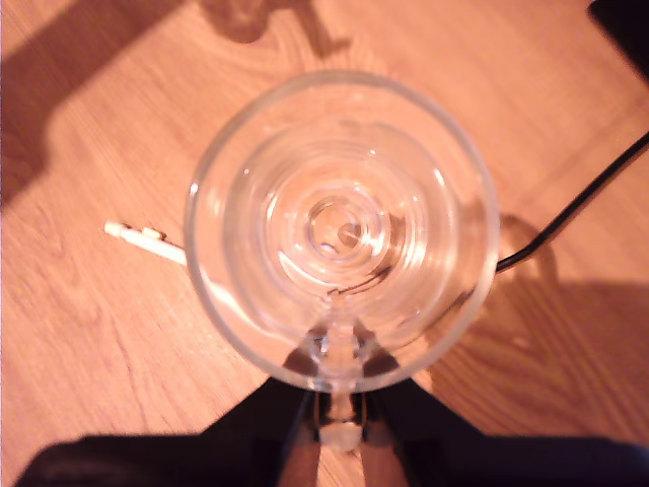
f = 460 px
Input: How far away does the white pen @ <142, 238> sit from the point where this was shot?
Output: approx. 26.4cm
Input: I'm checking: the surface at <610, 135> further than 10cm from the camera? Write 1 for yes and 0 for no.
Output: 1
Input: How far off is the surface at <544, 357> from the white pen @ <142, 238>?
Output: approx. 22.4cm
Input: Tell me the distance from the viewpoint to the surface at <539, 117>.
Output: approx. 25.2cm
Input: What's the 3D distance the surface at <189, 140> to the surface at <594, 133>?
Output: approx. 22.6cm
